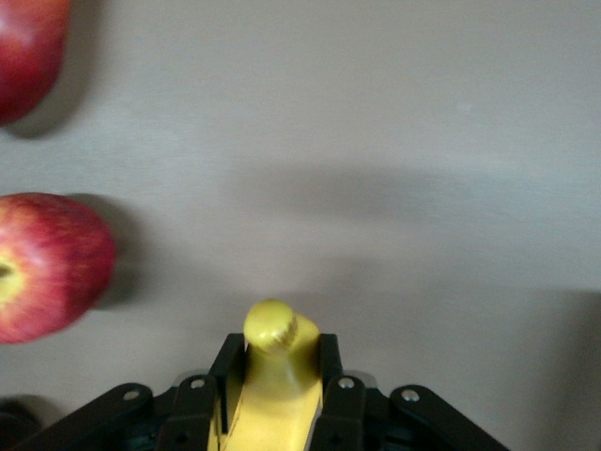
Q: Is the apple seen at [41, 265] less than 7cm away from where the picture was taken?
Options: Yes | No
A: No
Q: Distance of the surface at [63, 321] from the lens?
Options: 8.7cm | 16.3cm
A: 16.3cm
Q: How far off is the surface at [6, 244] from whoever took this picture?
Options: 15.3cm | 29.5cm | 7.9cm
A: 15.3cm
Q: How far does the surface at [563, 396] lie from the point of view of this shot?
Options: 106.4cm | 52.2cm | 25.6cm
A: 25.6cm
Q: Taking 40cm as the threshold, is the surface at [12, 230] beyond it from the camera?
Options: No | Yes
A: No
